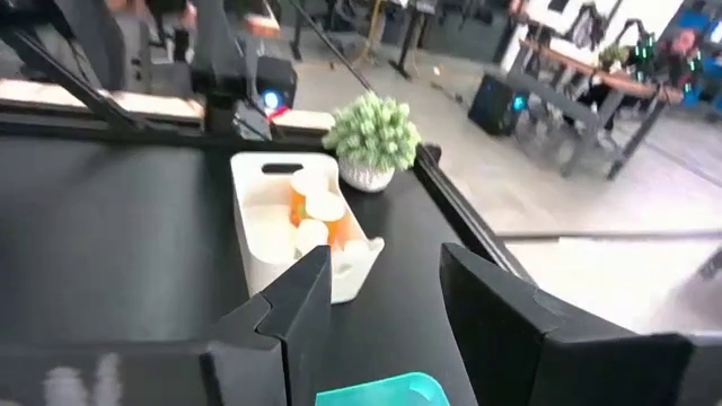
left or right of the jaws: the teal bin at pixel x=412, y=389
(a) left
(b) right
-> b
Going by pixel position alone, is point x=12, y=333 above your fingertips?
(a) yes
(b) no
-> b
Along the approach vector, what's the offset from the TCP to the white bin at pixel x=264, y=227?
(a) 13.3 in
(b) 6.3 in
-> a
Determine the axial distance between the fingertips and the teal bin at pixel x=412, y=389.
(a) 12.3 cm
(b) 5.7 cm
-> a
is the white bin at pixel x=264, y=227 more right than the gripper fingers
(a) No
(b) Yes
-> a
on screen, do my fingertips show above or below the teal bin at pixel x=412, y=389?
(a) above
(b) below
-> a
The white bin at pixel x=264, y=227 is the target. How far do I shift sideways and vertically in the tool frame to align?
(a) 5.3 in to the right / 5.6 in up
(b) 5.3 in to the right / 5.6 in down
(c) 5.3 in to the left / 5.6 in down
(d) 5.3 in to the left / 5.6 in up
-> c
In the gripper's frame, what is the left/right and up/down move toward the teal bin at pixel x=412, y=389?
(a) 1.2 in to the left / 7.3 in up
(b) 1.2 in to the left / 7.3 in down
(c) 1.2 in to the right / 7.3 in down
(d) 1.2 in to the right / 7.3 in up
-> c
